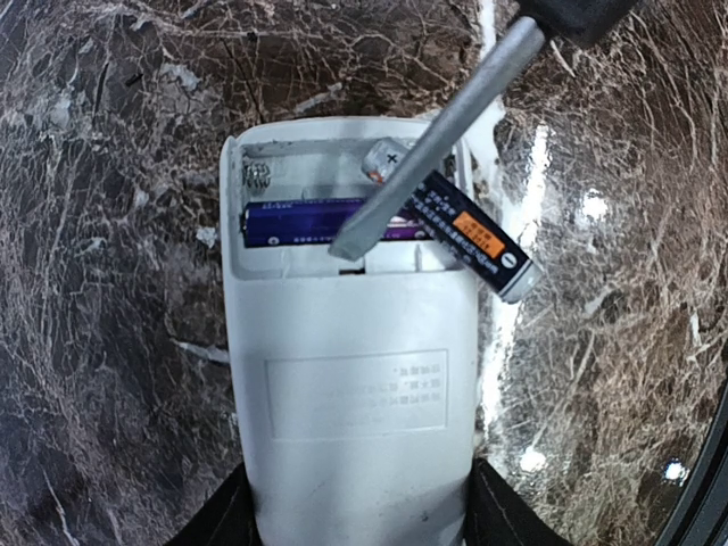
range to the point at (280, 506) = 78mm.
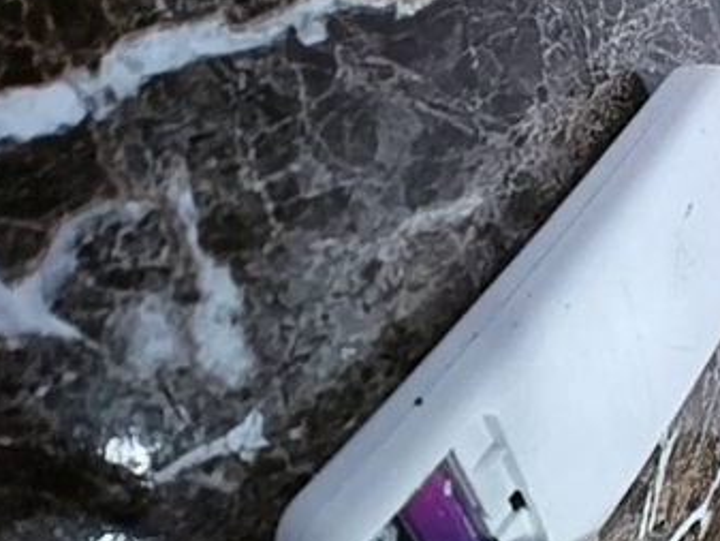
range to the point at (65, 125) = 70mm.
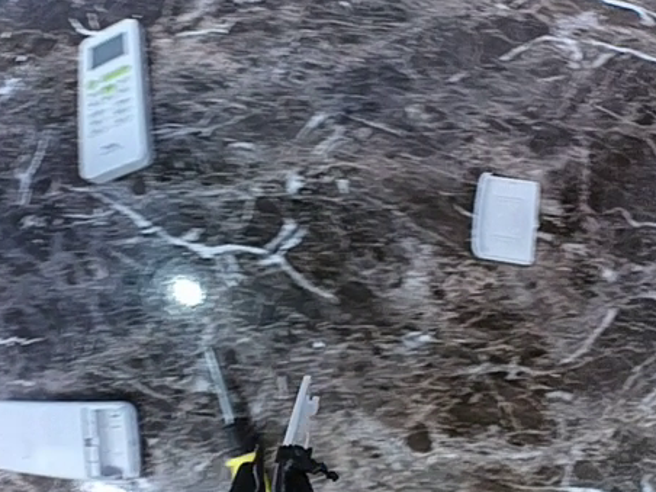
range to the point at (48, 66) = 389mm.
